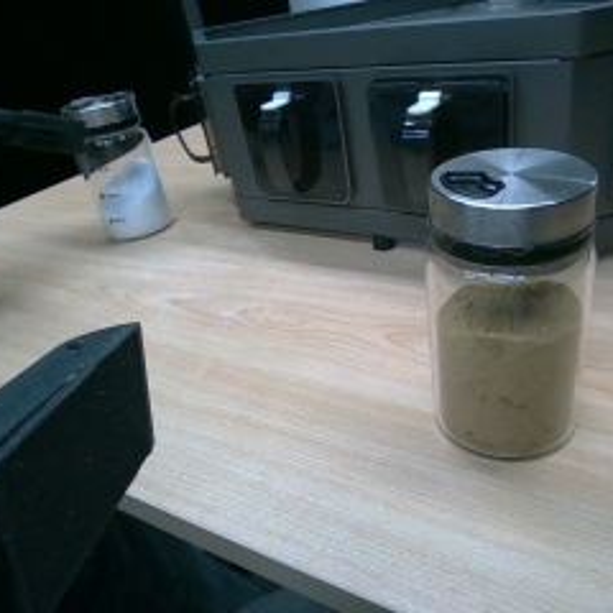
In terms of width, is the brown jar at (x=512, y=307) larger than 0.92 inches?
Yes.
Which side of the image would the white jar at (x=118, y=164) move toward on its way to the brown jar at (x=512, y=307), the left or the right?
Right.
As the frame is displayed, does the white jar at (x=118, y=164) sit down or up from the brown jar at (x=512, y=307)?
Up.
Measured from the camera, is the white jar at (x=118, y=164) closer or farther than the brown jar at (x=512, y=307)?
Farther.
